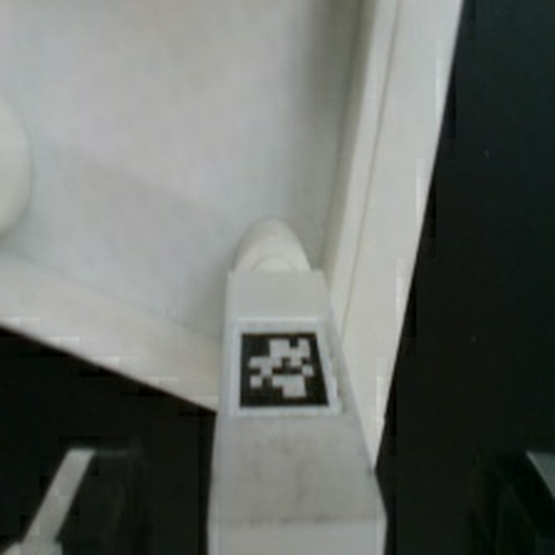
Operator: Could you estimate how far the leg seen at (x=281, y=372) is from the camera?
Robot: The camera is 9.3cm from the leg seen at (x=281, y=372).
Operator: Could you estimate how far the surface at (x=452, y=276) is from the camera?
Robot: The camera is 17.3cm from the surface at (x=452, y=276).
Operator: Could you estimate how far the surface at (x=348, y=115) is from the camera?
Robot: The camera is 15.3cm from the surface at (x=348, y=115).
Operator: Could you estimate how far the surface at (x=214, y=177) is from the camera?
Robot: The camera is 15.8cm from the surface at (x=214, y=177).
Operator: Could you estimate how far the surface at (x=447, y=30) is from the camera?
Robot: The camera is 13.0cm from the surface at (x=447, y=30).
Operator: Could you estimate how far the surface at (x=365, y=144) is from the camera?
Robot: The camera is 13.4cm from the surface at (x=365, y=144).
